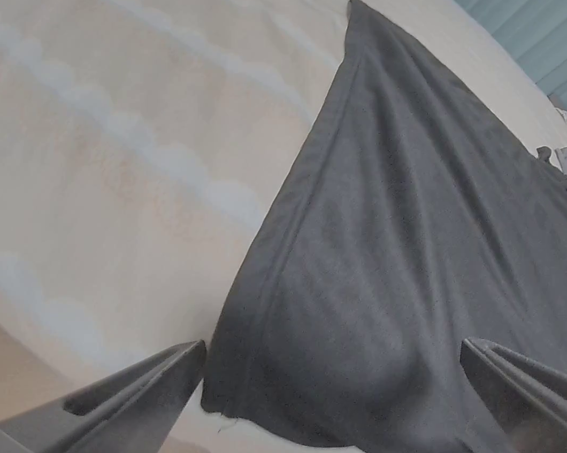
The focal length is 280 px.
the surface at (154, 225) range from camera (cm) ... 10.9
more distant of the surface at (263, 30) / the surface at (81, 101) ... surface at (263, 30)
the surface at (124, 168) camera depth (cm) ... 11.1
